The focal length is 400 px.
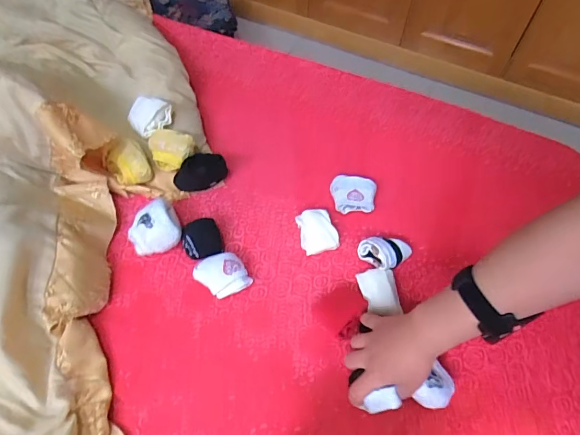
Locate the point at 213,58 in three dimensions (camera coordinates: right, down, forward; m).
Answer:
(-0.168, -0.354, 0.918)

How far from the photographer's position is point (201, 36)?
3.134 feet

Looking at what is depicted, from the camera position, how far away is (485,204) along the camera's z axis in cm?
71.0

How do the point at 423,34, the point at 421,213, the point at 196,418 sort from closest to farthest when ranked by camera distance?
1. the point at 196,418
2. the point at 421,213
3. the point at 423,34

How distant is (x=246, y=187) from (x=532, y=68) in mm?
1343

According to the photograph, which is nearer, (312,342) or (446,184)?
(312,342)

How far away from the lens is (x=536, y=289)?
0.33 m

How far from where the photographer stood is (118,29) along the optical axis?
2.733 ft

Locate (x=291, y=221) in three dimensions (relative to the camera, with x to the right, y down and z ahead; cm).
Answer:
(0.4, 0.7, 67.6)

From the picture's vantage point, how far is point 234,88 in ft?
2.87

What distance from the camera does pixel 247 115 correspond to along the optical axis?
0.83m

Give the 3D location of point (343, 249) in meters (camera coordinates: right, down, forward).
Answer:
(0.088, 0.052, 0.648)

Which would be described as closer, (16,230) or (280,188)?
(16,230)

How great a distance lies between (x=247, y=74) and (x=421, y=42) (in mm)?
1047

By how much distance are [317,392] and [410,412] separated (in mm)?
126

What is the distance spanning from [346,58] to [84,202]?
1535 mm

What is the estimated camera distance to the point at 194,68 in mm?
898

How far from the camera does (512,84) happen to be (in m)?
1.55

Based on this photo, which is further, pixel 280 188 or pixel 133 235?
pixel 280 188

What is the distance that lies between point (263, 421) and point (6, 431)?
11.49 inches

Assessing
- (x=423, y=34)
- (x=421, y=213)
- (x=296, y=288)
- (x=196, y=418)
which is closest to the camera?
(x=196, y=418)

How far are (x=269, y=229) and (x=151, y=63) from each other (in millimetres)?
398

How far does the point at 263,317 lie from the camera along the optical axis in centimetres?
58.2
